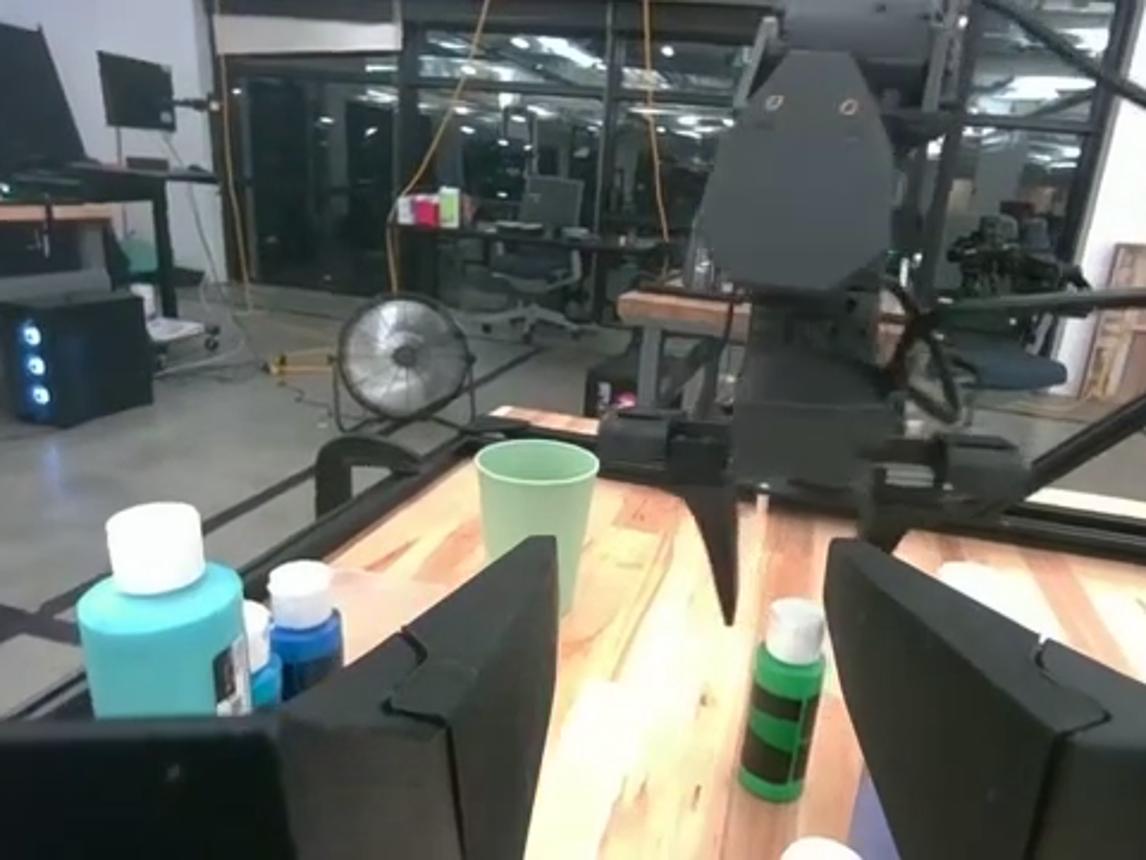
**Can the hand, opened 0.74 in, get around the green bottle near x=789, y=658? Return a boolean.**
False

**camera to the green bottle near x=789, y=658 distance pls
Use inches. No need to be exact.**
15

